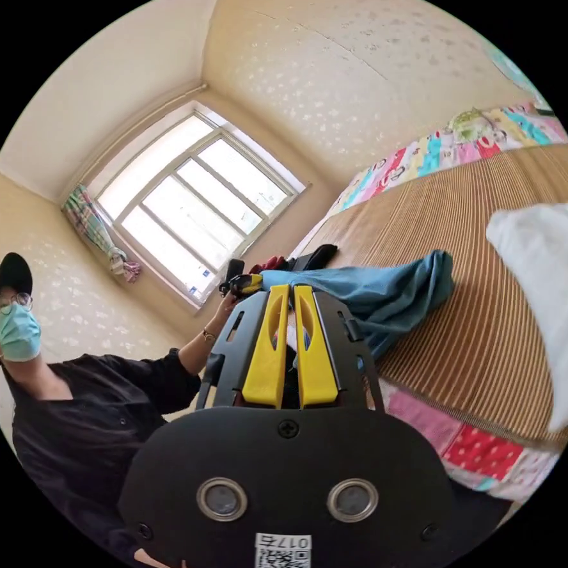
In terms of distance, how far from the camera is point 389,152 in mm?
1180

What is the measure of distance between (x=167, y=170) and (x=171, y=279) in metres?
1.374

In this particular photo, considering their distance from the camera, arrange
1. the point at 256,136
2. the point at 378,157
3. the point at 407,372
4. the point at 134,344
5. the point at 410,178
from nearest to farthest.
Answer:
the point at 407,372
the point at 410,178
the point at 134,344
the point at 378,157
the point at 256,136

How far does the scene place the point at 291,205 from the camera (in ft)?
6.299

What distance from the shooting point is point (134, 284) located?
1.450 meters

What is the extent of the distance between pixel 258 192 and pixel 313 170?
2.417ft

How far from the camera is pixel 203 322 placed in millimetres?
1707

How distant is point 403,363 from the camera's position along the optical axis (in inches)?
9.00

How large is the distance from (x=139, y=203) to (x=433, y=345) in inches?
103.60

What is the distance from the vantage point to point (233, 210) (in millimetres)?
1956

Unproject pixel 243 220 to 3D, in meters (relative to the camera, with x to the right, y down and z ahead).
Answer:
(-0.476, -0.740, 1.987)

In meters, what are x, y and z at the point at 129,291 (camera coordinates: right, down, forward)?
(-1.603, 0.055, 1.435)

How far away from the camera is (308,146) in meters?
1.743

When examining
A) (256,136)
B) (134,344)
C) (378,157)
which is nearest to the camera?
(134,344)

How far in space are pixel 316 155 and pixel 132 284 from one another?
8.133 ft

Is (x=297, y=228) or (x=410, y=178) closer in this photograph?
(x=410, y=178)

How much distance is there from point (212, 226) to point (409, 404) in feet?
7.052

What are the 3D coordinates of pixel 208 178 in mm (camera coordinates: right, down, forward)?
(-920, -1294, 1866)

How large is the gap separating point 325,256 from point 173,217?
6.163 ft

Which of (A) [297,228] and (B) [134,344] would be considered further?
(A) [297,228]

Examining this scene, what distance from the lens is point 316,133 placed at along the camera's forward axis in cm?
151.8

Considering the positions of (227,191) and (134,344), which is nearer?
(134,344)

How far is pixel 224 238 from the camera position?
6.311 feet
